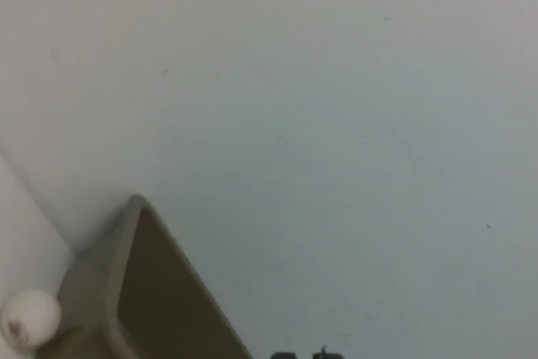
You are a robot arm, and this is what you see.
(1) How far does the bin lie from the point of view of this shot?
A) 0.657 m B) 0.408 m C) 0.253 m
Solution: B) 0.408 m
(2) Looking at the corner ball, how wide is it?
A) 0.093 m B) 0.046 m C) 0.189 m
Solution: B) 0.046 m
(3) If I'm looking through this camera, how far away is the corner ball?
A) 0.269 m B) 0.692 m C) 0.431 m D) 0.167 m
Solution: C) 0.431 m
